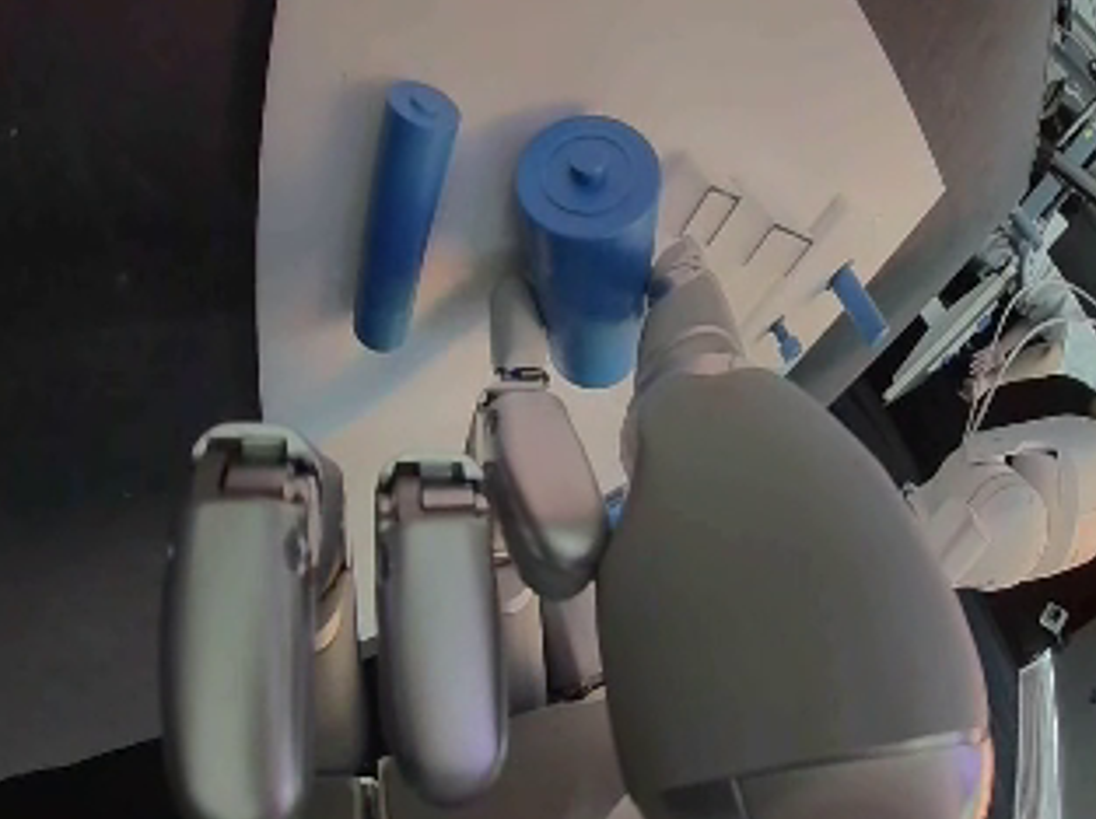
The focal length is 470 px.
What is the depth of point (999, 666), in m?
1.987
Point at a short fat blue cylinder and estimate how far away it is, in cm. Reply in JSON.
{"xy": [593, 239], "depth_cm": 9.3}
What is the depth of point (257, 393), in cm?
10.8
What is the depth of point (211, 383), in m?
0.096
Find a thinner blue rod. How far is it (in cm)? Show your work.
Position in the image: (404, 215)
Opposite edges: (375, 347), (426, 90)
Size in pixels = √((426 - 375)² + (347 - 90)²) = 262 px
Actual size ≈ 4.8 cm
Depth = focal length × actual size / size in pixels = 470 × 4.8 / 262 = 8.6 cm
